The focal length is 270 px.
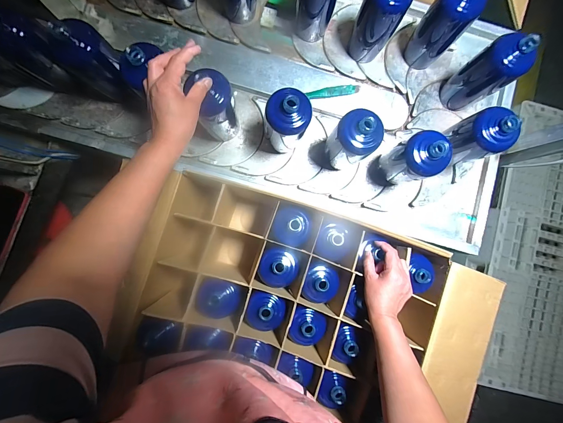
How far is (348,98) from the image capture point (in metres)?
0.61

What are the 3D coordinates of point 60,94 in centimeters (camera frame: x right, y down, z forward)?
(-49.0, -25.9, 60.2)

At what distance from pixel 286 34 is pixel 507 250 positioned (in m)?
1.31

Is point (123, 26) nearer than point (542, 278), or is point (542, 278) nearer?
point (123, 26)

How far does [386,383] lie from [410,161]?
35.8 centimetres

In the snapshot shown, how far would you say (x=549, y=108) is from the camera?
1.23 m

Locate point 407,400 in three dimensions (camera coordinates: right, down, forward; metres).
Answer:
(0.174, 0.260, 0.373)

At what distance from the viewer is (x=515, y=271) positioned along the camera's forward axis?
4.050 ft

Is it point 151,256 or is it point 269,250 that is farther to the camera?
point 269,250

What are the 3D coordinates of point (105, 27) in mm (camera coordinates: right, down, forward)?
(-385, -402, 594)

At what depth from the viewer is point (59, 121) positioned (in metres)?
0.59

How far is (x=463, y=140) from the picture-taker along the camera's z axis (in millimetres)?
563

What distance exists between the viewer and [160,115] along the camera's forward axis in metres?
0.36

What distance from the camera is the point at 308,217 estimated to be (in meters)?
0.56

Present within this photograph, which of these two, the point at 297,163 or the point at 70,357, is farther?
the point at 297,163

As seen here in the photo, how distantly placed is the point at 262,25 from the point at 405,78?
358mm

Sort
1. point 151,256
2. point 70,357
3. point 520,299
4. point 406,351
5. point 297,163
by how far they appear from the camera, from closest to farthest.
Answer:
point 70,357, point 406,351, point 151,256, point 297,163, point 520,299

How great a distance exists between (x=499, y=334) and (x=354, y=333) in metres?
1.12

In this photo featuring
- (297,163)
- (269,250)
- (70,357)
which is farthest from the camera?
(297,163)

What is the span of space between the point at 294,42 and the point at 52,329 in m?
0.67

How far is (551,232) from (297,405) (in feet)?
5.24

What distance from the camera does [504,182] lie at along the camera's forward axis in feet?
4.11

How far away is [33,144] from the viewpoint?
63.2cm
